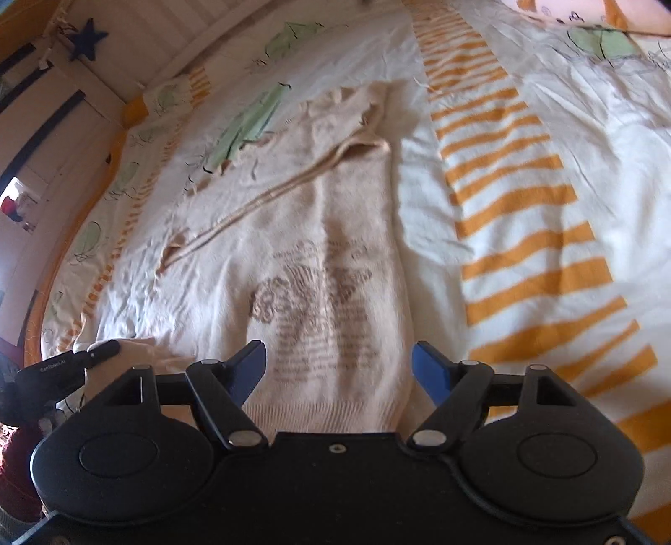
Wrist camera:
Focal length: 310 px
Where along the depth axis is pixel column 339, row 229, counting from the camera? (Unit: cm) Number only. 26.6
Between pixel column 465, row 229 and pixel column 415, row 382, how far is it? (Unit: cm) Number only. 11.1
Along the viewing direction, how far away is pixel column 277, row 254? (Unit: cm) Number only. 29.3
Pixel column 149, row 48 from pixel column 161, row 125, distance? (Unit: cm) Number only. 47.5
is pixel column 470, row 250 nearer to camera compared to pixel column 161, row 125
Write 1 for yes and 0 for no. 1
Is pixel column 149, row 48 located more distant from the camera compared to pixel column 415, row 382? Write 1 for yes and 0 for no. 1
